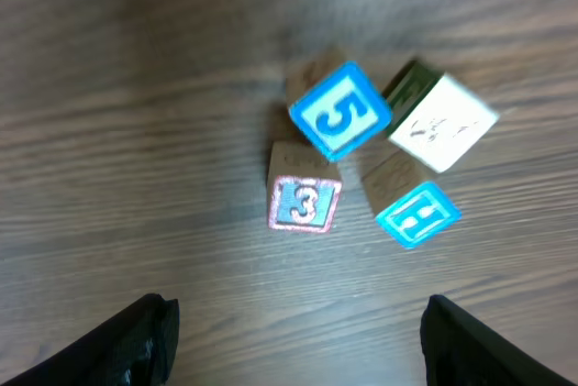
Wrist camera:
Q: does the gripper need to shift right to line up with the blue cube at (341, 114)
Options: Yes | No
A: Yes
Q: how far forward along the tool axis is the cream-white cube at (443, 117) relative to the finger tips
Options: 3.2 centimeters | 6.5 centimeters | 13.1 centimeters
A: 6.5 centimeters
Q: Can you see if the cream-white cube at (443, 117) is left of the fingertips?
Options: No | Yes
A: No
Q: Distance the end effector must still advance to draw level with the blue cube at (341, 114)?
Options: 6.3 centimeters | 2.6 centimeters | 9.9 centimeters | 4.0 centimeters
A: 6.3 centimeters
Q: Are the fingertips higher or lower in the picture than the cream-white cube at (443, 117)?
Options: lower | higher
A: lower
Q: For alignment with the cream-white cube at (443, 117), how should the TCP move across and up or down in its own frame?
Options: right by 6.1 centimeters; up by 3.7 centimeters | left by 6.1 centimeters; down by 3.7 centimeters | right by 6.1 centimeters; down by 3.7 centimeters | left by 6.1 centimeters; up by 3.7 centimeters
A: right by 6.1 centimeters; up by 3.7 centimeters
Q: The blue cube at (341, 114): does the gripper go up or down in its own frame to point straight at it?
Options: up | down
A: up
